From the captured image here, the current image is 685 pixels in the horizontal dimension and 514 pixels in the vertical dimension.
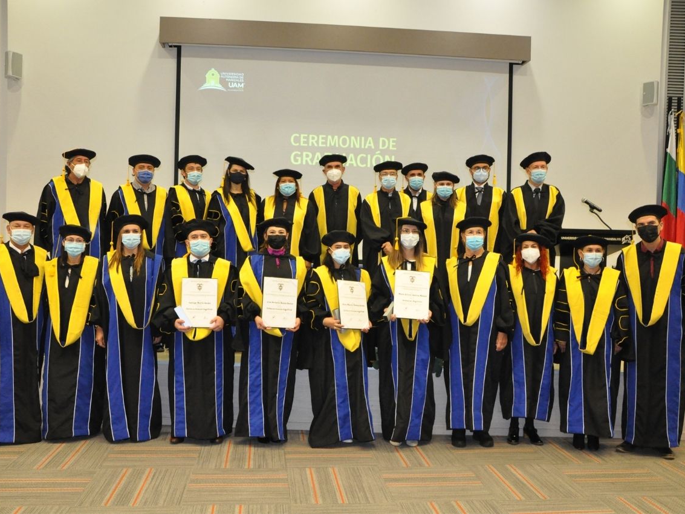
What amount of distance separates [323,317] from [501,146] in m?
4.33

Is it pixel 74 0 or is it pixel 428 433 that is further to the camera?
pixel 74 0

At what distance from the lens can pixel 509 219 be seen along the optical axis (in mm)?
5418

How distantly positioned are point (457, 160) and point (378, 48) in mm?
1675

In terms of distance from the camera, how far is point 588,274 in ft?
14.9

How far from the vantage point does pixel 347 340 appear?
14.5 feet

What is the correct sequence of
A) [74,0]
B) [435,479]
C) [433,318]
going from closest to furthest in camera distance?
[435,479] → [433,318] → [74,0]

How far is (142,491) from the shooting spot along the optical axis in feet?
11.2

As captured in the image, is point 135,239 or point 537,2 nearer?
point 135,239

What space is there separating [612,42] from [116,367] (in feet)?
23.0

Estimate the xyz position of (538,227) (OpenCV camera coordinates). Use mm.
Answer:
(1635, -245, 5136)

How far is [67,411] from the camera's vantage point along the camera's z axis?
4328 mm

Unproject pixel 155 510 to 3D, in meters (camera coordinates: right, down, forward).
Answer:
(-0.98, 1.33, 3.18)

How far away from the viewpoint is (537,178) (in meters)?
5.38

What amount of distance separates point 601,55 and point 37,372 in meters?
7.27

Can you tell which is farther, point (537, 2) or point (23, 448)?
point (537, 2)

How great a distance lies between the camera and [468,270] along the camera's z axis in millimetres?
4587

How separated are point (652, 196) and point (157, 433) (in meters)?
6.68

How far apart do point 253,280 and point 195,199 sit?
1354mm

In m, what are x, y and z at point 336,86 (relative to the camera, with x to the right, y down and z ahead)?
(-0.08, -2.09, 7.48)

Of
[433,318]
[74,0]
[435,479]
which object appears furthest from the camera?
[74,0]

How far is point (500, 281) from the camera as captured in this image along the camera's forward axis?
455 cm

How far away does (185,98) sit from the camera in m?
7.28
